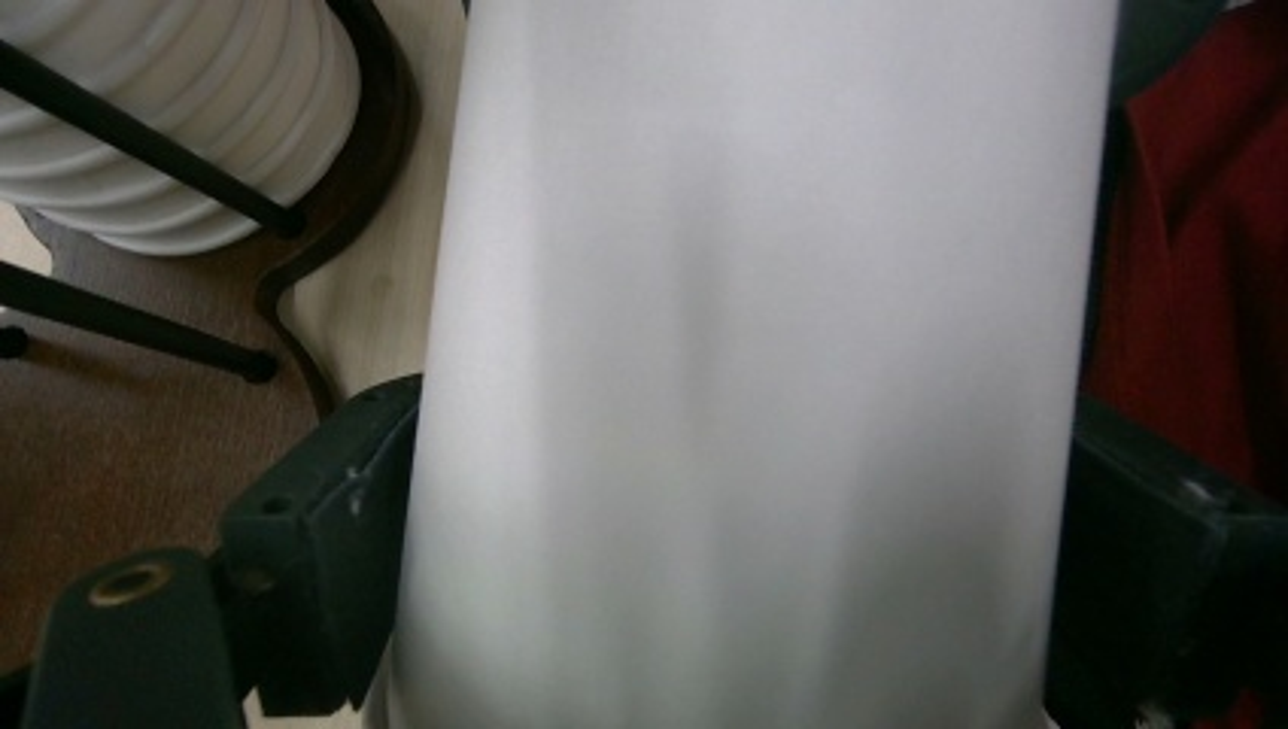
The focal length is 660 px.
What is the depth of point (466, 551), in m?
0.064
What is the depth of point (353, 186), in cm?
17.4
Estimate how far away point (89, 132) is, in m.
0.113
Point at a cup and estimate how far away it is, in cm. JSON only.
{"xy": [760, 305], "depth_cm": 5.4}
